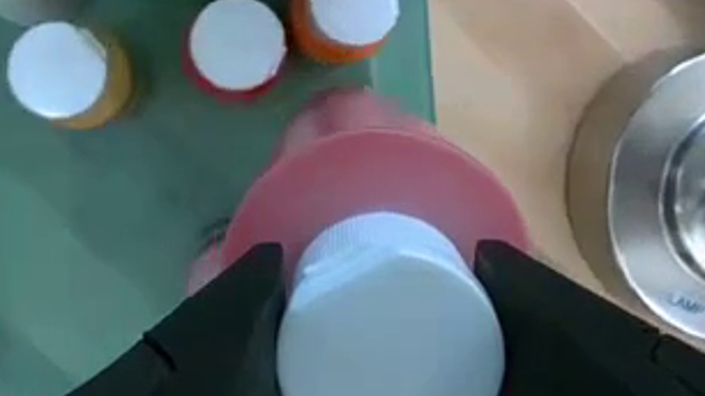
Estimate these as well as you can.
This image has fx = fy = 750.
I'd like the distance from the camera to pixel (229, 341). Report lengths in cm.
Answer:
7.4
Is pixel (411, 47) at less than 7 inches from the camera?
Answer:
No.
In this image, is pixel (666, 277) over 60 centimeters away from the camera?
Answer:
No.
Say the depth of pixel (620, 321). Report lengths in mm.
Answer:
82
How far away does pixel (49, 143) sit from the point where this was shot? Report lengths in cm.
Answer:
30.1
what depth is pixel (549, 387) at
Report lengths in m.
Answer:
0.083
